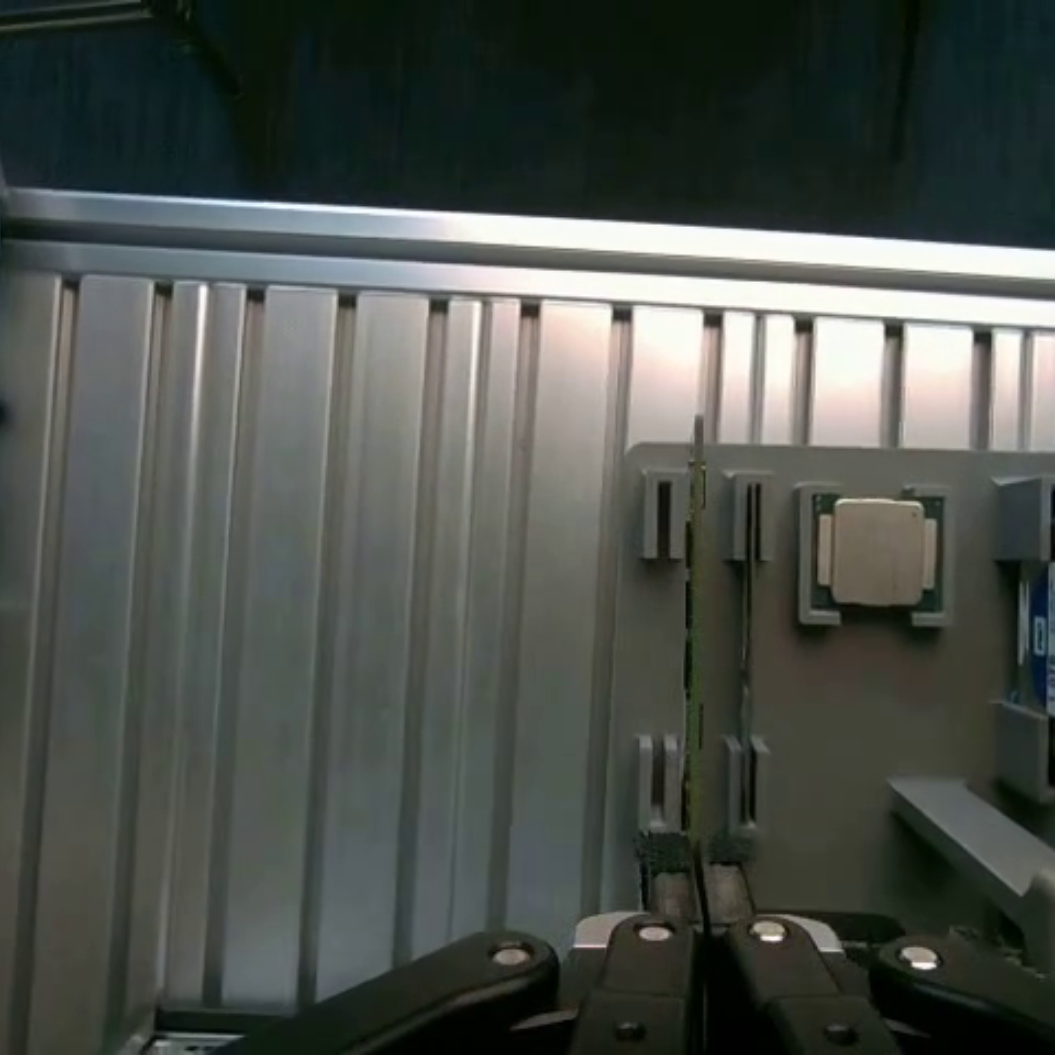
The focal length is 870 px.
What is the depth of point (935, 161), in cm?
125.8
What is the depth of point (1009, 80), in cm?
127.1
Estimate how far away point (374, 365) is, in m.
0.37
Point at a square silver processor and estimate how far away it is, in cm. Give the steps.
Pixel: (878, 539)
Opposite edges: (823, 552), (935, 552)
Span in pixels = 935 − 823 = 112 px
Physical span ≈ 4.6 cm
Distance from the camera = focal length × physical span ÷ span in pixels = 870 × 4.6 ÷ 112 = 35.7 cm
